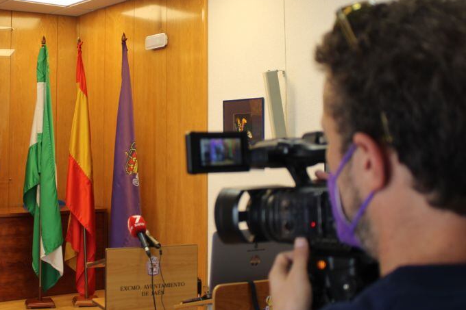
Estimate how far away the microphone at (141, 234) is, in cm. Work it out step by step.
Opposite edges: (139, 215), (148, 257)
Real size across the view ~ 21.9 cm
Size in the image = sqrt((148 - 139)**2 + (257 - 215)**2) = 43 px
Focal length ~ 620 px
Depth = focal length * real size / size in the image = 620 * 21.9 / 43 = 315.8 cm
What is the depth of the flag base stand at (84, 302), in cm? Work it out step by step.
Opposite edges: (72, 303), (98, 303)
Real size across the view ~ 21.5 cm
Size in the image = 98 - 72 = 26 px
Depth = focal length * real size / size in the image = 620 * 21.5 / 26 = 512.7 cm
